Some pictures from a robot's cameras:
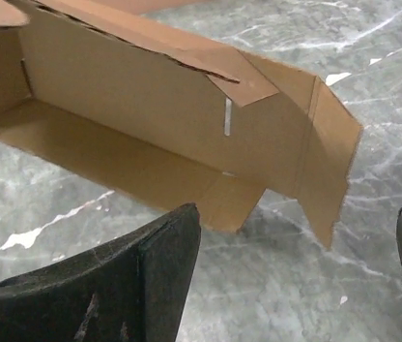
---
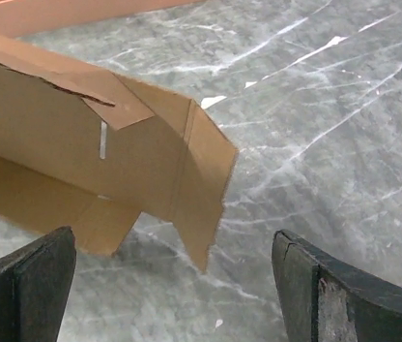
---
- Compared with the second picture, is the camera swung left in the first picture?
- Yes.
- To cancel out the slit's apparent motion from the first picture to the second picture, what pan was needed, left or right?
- Left.
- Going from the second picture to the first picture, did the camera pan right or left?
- Left.
